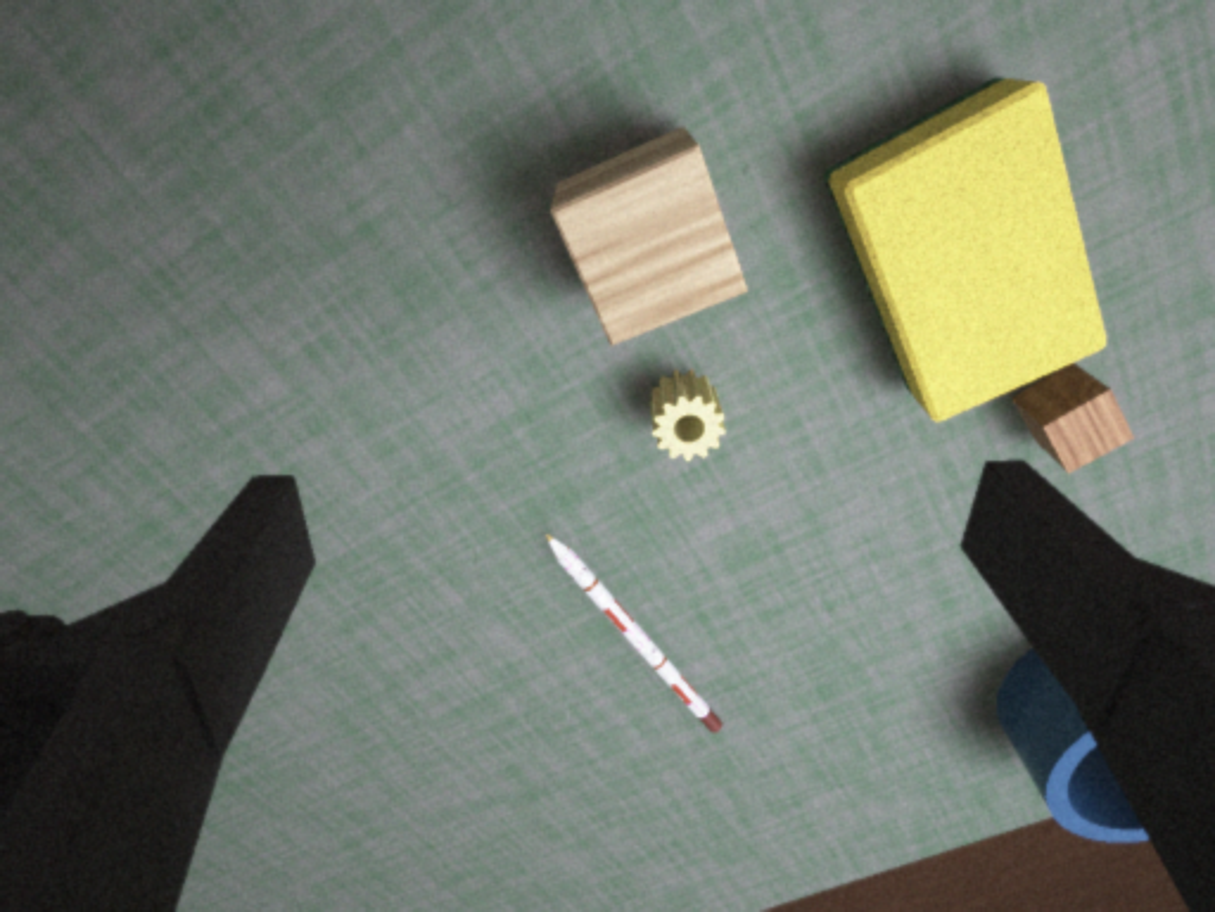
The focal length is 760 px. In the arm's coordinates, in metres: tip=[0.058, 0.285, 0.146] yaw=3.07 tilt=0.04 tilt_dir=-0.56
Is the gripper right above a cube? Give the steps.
Cube: at (649, 236)
Spot straight below the gripper: (625, 296)
Offset right in the picture ≈ 0.007 m
Offset up in the picture ≈ 0.018 m
Picture right, in the arm's axes = (cos(yaw), sin(yaw)) = (cos(3.07), sin(3.07)) = (-0.997, 0.072)
Picture up, in the arm's axes = (-sin(yaw), cos(yaw)) = (-0.072, -0.997)
Move = offset right * picture right + offset up * picture up = 0.007 * (-0.997, 0.072) + 0.018 * (-0.072, -0.997) = (-0.008, -0.017) m
Target = tip + move = (0.058, 0.285) + (-0.008, -0.017) = (0.050, 0.268) m
Distance to move = sqrt((-0.008)^2 + (-0.017)^2) = 0.019 m
Lined up (within 0.02 m)? 0.019 < 0.02, so yes
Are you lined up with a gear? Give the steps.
Gear: at (686, 400)
Spot straight below the gripper: (625, 296)
Offset right in the picture ≈ 0.022 m
Offset up in the picture ≈ -0.044 m
Picture right, in the arm's axes = (cos(yaw), sin(yaw)) = (cos(3.07), sin(3.07)) = (-0.997, 0.072)
Picture up, in the arm's axes = (-sin(yaw), cos(yaw)) = (-0.072, -0.997)
Move = offset right * picture right + offset up * picture up = 0.022 * (-0.997, 0.072) + (-0.044) * (-0.072, -0.997) = (-0.019, 0.045) m
Target = tip + move = (0.058, 0.285) + (-0.019, 0.045) = (0.039, 0.330) m
Distance to move = sqrt((-0.019)^2 + 0.045^2) = 0.049 m
Lined up (within 0.02 m)? 0.049 >= 0.02, so no
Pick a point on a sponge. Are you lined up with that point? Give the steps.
Sponge: at (971, 245)
Spot straight below the gripper: (625, 296)
Offset right in the picture ≈ 0.107 m
Offset up in the picture ≈ 0.011 m
Picture right, in the arm's axes = (cos(yaw), sin(yaw)) = (cos(3.07), sin(3.07)) = (-0.997, 0.072)
Picture up, in the arm's axes = (-sin(yaw), cos(yaw)) = (-0.072, -0.997)
Move = offset right * picture right + offset up * picture up = 0.107 * (-0.997, 0.072) + 0.011 * (-0.072, -0.997) = (-0.107, -0.003) m
Target = tip + move = (0.058, 0.285) + (-0.107, -0.003) = (-0.049, 0.282) m
Distance to move = sqrt((-0.107)^2 + (-0.003)^2) = 0.107 m
Lined up (within 0.02 m)? 0.107 >= 0.02, so no
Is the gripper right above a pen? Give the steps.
Pen: at (634, 632)
Spot straight below the gripper: (625, 296)
Offset right in the picture ≈ 0.007 m
Offset up in the picture ≈ -0.165 m
Picture right, in the arm's axes = (cos(yaw), sin(yaw)) = (cos(3.07), sin(3.07)) = (-0.997, 0.072)
Picture up, in the arm's axes = (-sin(yaw), cos(yaw)) = (-0.072, -0.997)
Move = offset right * picture right + offset up * picture up = 0.007 * (-0.997, 0.072) + (-0.165) * (-0.072, -0.997) = (0.005, 0.165) m
Target = tip + move = (0.058, 0.285) + (0.005, 0.165) = (0.063, 0.450) m
Distance to move = sqrt(0.005^2 + 0.165^2) = 0.165 m
Lined up (within 0.02 m)? 0.165 >= 0.02, so no
